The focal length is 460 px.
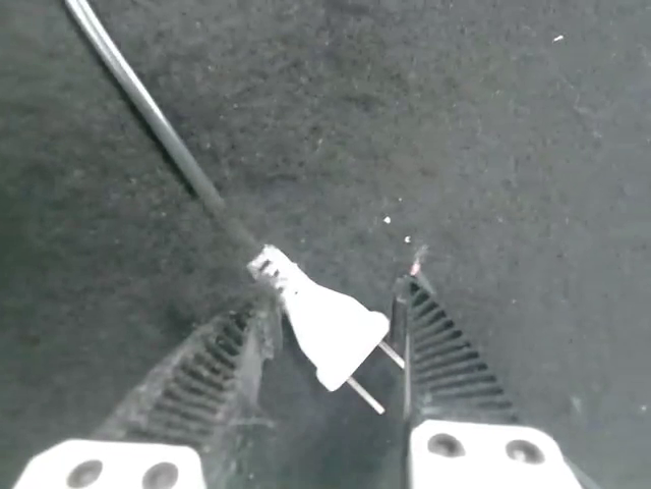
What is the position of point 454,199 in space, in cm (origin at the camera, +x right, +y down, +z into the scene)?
(4.1, -1.2, 14.0)

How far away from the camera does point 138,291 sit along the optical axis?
0.374 ft

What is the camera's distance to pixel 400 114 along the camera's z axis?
0.435ft

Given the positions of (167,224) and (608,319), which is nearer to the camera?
(167,224)

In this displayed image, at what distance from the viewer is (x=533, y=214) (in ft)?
0.490

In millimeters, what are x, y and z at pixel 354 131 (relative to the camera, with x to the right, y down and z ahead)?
(10, -30, 128)

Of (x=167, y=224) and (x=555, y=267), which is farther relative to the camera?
(x=555, y=267)

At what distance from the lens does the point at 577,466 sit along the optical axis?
0.518 ft

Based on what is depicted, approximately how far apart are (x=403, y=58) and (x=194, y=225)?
0.075m

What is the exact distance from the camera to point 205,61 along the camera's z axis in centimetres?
11.5

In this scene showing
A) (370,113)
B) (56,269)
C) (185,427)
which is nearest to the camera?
(185,427)

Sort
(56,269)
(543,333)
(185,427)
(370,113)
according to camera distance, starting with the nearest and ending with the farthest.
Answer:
(185,427)
(56,269)
(370,113)
(543,333)

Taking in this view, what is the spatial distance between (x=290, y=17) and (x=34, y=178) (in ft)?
0.242

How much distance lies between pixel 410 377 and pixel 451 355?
12 millimetres

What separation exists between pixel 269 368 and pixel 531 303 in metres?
0.087

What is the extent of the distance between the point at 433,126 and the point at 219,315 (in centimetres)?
8.1

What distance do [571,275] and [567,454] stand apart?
6.1 cm

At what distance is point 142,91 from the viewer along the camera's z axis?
111 mm

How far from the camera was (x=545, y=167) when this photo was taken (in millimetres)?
150

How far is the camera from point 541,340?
0.499 feet

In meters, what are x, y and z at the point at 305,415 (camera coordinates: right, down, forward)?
(-0.004, 0.049, 0.128)

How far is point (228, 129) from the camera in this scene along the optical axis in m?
0.118
